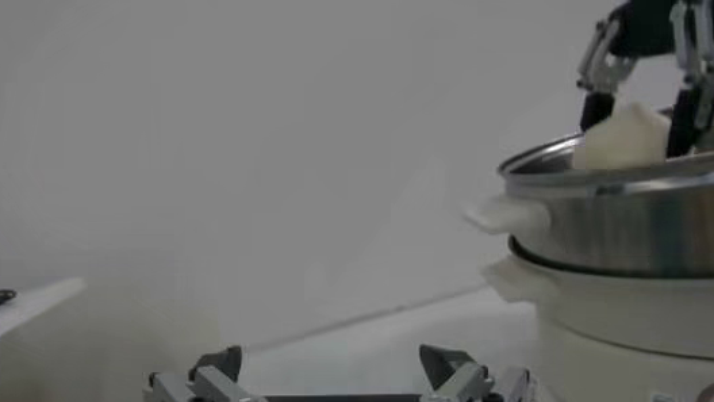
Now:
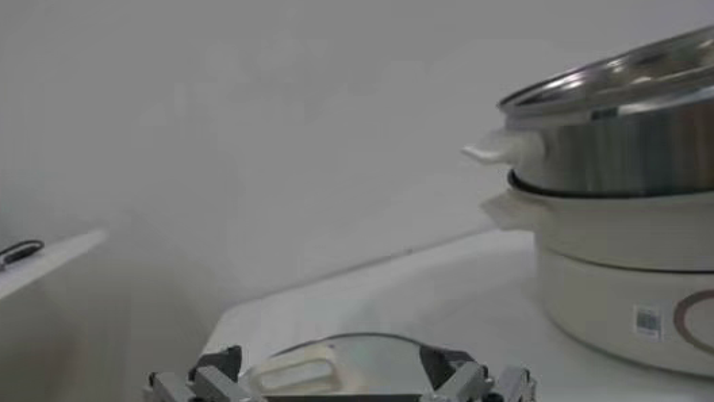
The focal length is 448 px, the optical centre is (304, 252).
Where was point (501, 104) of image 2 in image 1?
[501, 168]
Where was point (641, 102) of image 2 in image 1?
[647, 181]
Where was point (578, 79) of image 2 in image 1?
[577, 144]
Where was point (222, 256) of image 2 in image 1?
[207, 310]
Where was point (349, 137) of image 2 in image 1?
[341, 192]
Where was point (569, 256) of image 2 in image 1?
[576, 332]
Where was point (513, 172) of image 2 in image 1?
[513, 237]
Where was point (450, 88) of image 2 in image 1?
[443, 147]
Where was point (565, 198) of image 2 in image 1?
[572, 272]
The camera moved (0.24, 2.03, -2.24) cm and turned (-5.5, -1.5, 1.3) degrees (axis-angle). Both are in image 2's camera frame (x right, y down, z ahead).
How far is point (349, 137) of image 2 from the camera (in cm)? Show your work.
In image 1: (341, 192)
Lens distortion: small
With the camera's turn undone = (341, 192) rotated by (5.5, 1.5, -1.3) degrees = (352, 146)
Disparity in y = 146 − 137 = 9 px, too small to triangulate
Depth ≈ 69.9 cm
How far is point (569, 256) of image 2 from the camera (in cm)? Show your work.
In image 1: (576, 332)
Lens distortion: small
With the camera's turn undone = (576, 332) rotated by (5.5, 1.5, -1.3) degrees = (590, 283)
Disparity in y = 283 − 256 = 27 px
Pixels from centre = 283 − 252 = 31 px
Depth = (focal length × move down − pixels from centre × move ahead) ÷ disparity = (448 × 2.03 − 31 × (-2.24)) ÷ 27 = (909.44 − (-69.44)) ÷ 27 = 978.88 ÷ 27 = 36.3 cm
